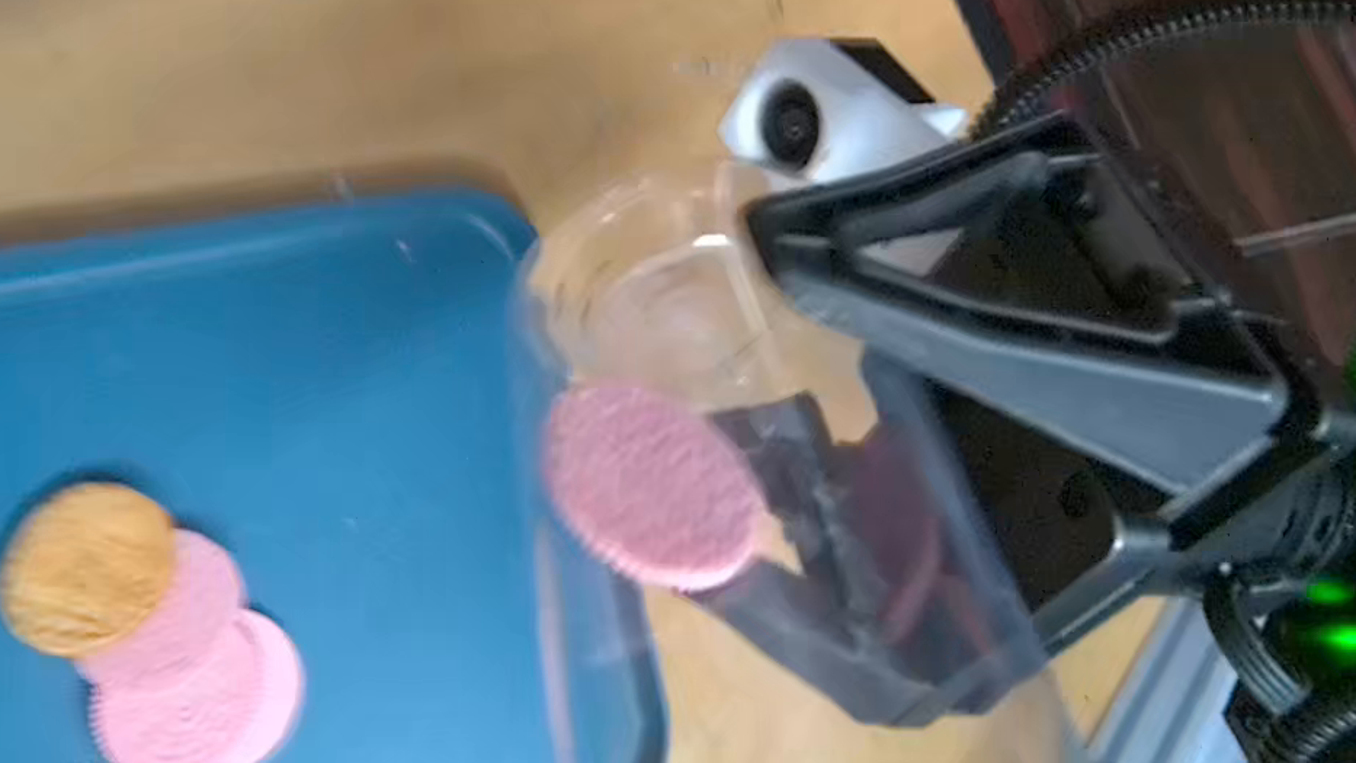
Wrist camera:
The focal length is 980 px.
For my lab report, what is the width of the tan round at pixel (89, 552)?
About 40 mm, judging by the image.
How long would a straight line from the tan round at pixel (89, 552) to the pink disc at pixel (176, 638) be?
Roughly 33 mm.
